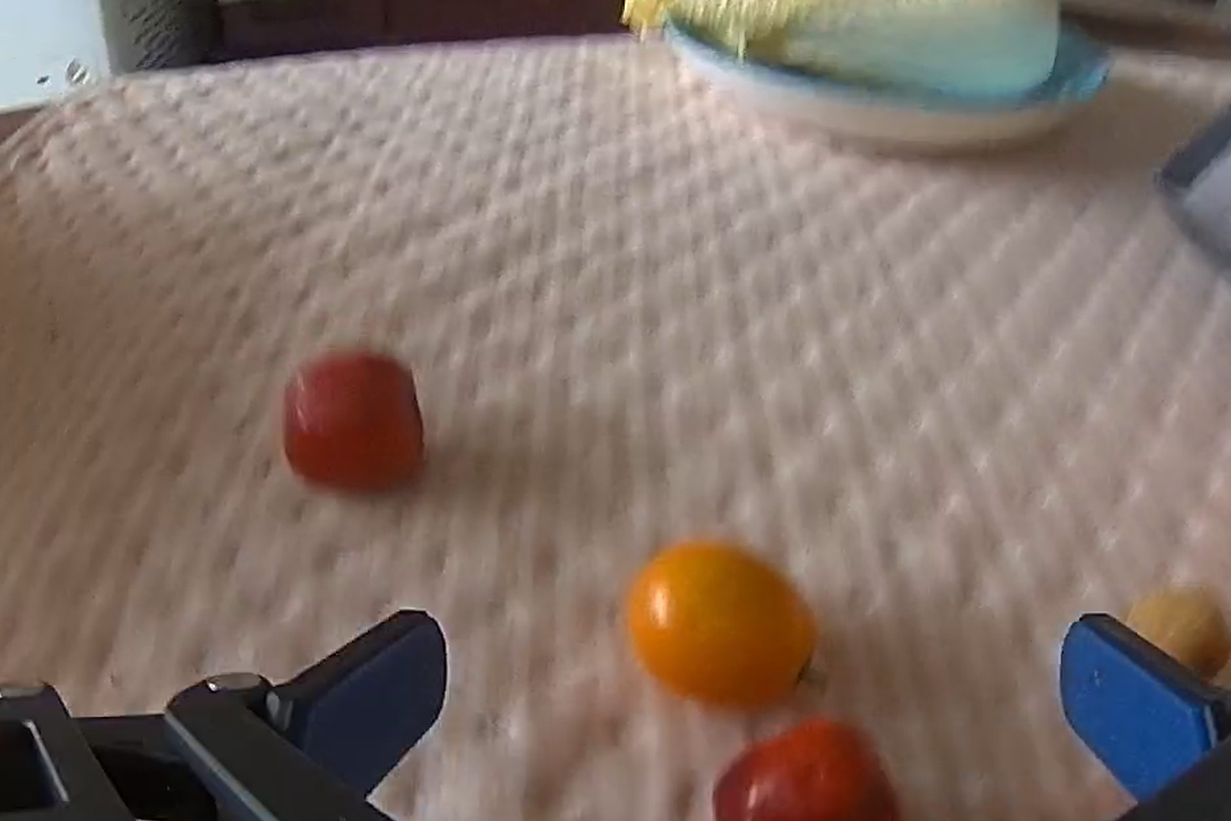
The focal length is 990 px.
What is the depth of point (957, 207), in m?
0.36
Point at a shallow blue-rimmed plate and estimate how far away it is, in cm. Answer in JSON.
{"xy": [863, 117], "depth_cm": 37.4}
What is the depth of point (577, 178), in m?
0.36
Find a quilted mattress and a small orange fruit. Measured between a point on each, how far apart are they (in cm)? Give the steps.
Quilted mattress: pixel (973, 392), depth ≈ 26.9 cm
Small orange fruit: pixel (717, 623), depth ≈ 17.3 cm
Difference in the image plane ≈ 7.9 cm
Depth difference = 26.9 − 17.3 = 9.6 cm
Straight-line distance = √(difference in the image plane² + depth difference²) = √(7.9² + 9.6²) = 12.4 cm
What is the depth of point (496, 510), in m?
0.22
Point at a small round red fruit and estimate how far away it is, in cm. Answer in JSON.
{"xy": [351, 409], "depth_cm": 20.9}
